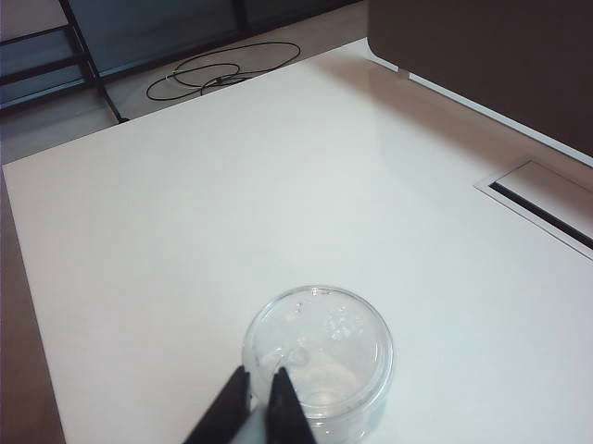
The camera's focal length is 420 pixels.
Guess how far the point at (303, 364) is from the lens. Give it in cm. Depth: 26.0 centimeters.
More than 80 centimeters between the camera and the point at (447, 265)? Nope.
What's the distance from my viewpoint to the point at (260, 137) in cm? About 70.7 centimeters from the camera.
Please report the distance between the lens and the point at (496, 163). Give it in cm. It's roughly 61.0 centimeters from the lens.
